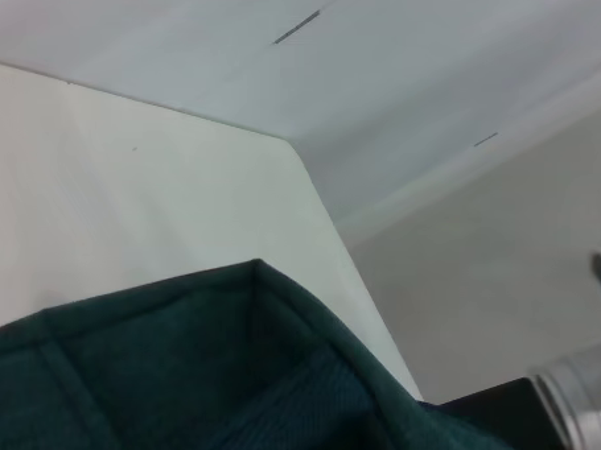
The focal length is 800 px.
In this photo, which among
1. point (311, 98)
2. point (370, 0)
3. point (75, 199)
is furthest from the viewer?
point (311, 98)

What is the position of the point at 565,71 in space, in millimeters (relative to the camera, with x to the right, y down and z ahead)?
(338, -195, 1042)

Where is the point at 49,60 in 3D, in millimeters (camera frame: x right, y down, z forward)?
(-158, -104, 507)

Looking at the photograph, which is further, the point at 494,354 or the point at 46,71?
the point at 494,354

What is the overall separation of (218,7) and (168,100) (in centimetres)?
12.9

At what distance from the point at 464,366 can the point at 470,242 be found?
0.222m

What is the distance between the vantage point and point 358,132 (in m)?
0.922

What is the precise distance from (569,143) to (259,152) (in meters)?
0.769

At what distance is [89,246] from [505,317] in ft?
3.514

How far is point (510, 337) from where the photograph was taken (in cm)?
141.4

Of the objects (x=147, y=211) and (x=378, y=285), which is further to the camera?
(x=378, y=285)

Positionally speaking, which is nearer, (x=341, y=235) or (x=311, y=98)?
(x=311, y=98)

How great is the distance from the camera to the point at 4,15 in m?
0.443

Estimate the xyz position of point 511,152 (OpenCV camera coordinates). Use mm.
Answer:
(356, -123, 1373)

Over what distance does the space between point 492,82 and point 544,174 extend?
482 millimetres

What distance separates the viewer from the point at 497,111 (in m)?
1.089

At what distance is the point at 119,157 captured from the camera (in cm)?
55.4

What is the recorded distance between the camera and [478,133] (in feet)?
3.829

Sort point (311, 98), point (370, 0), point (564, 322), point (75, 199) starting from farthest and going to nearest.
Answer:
1. point (564, 322)
2. point (311, 98)
3. point (370, 0)
4. point (75, 199)

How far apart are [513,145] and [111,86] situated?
2.928 feet

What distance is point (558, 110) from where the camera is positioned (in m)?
1.227

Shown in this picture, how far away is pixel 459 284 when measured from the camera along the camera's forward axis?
1.446 metres

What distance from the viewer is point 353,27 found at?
649 mm
